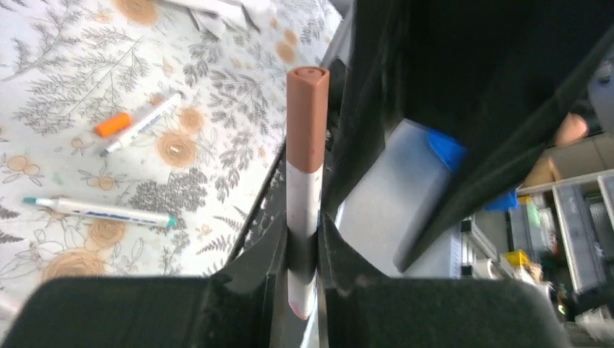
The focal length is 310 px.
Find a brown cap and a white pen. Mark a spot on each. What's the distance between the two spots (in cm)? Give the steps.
Brown cap: at (308, 77), depth ≈ 8.1 cm
White pen: at (124, 139), depth ≈ 29.2 cm
Difference in the image plane ≈ 17.4 cm
Depth difference = 29.2 - 8.1 = 21.1 cm
Straight-line distance = √(difference in the image plane² + depth difference²) = √(17.4² + 21.1²) = 27.3 cm
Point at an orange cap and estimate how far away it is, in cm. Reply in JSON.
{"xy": [120, 121], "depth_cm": 29.5}
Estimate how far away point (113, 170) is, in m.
0.287
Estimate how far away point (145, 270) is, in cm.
28.1
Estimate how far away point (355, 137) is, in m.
0.138
